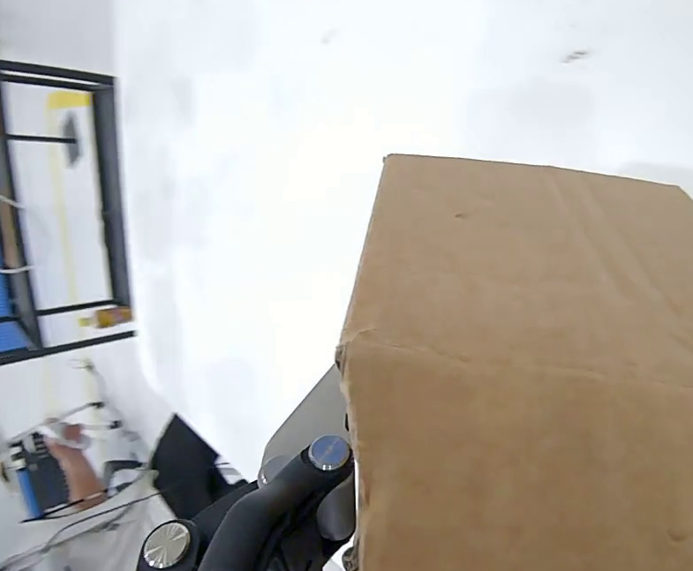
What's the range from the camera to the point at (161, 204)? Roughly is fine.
The depth is 56 cm.
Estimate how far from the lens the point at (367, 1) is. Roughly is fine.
29 cm, roughly.
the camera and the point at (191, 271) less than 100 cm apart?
yes
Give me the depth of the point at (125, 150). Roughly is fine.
61 cm, roughly.
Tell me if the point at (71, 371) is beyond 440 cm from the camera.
no
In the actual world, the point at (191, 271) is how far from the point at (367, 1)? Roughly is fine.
About 36 cm.
